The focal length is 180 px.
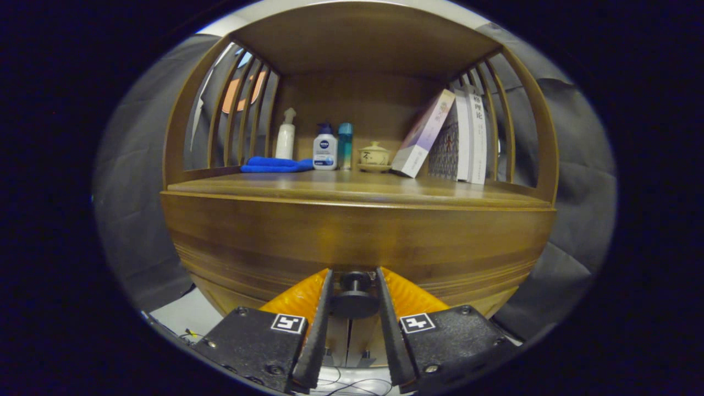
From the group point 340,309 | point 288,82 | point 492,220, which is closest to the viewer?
point 340,309

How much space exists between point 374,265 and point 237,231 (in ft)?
0.441

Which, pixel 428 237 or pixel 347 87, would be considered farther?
pixel 347 87

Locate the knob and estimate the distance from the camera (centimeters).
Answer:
(353, 297), 10.5 centimeters

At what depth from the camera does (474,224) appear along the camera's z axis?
0.136 meters

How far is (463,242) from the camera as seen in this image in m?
0.140

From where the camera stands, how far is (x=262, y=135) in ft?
1.412

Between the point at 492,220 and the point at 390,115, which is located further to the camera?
the point at 390,115

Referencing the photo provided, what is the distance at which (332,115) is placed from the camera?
44.6 centimetres

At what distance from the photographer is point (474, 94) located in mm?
245

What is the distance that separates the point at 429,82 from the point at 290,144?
474 millimetres

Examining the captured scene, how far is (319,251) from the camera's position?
5.64 inches

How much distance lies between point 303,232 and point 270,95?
52.6 cm

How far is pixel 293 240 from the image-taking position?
141 mm

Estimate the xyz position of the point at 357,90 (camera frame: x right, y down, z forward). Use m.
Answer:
(0.001, -0.365, 0.420)

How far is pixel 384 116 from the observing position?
0.439 m

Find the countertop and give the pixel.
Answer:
[357, 186]

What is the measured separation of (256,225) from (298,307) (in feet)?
0.301

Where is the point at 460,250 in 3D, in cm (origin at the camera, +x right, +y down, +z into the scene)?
(9.9, 5.6, 14.2)
